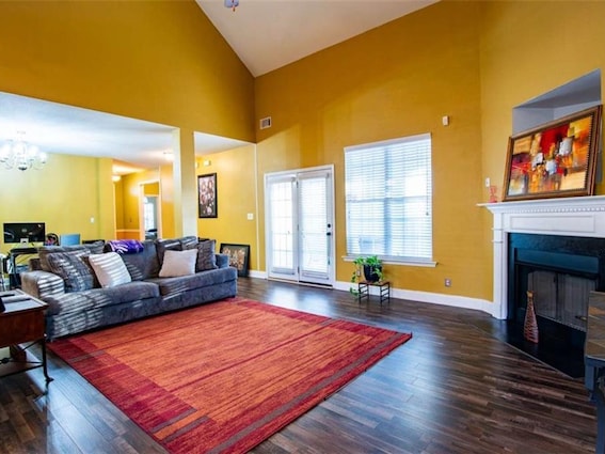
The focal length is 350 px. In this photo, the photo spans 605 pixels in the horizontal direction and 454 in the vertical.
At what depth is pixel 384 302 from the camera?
4900mm

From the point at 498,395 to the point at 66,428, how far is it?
2.77 metres

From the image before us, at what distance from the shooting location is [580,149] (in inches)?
119

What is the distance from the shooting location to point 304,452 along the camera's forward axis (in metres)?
1.86

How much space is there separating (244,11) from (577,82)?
4.69 m

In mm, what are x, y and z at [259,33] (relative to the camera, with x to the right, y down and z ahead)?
(-732, -3303, 5949)

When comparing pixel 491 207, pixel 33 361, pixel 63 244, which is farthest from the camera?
pixel 63 244

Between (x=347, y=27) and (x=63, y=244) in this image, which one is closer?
(x=347, y=27)

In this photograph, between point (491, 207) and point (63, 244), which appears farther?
point (63, 244)

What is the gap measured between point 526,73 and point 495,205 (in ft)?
4.58

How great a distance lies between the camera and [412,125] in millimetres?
4892

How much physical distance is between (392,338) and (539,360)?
47.8 inches

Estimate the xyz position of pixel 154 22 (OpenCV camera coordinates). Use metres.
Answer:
(-2.25, -3.09, 5.25)

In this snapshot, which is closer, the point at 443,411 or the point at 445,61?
the point at 443,411

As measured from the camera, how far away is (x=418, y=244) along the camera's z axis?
495 cm

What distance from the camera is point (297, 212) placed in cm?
630

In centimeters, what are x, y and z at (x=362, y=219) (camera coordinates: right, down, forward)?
(94, -12, 549)

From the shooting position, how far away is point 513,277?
12.8 ft

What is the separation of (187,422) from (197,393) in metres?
0.35

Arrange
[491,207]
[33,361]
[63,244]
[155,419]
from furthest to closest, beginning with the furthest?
[63,244]
[491,207]
[33,361]
[155,419]

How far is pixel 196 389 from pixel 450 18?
509cm

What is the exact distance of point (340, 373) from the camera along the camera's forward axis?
273 centimetres

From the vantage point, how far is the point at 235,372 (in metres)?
2.79
